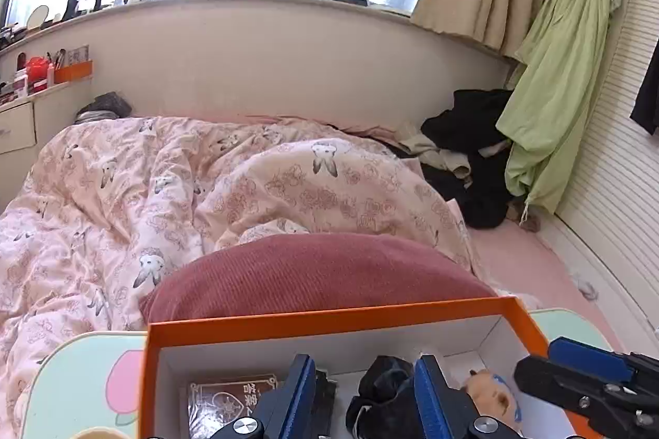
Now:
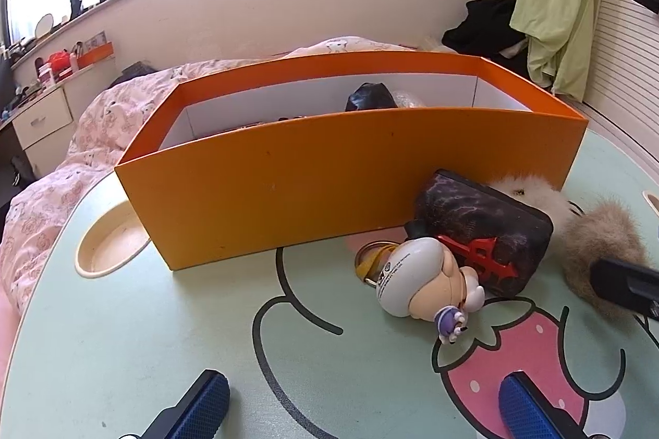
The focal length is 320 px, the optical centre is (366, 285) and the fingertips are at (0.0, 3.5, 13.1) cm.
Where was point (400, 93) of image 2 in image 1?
[417, 347]
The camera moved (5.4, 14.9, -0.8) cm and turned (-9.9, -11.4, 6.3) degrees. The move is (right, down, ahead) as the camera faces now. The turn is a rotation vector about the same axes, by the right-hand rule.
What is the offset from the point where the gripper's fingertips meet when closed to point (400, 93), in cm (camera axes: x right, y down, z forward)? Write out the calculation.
In image 1: (417, 347)
Lens distortion: too large to triangulate
Depth ≈ 21.9 cm
Right of the camera ≈ 2.7 cm
Down from the camera ≈ -15.2 cm
Offset = (right, down, depth) - fingertips = (2.7, -15.2, 21.9) - (0.0, 3.5, 13.1) = (2.7, -18.7, 8.8) cm
If I closed now, would that point be between the fingertips? no
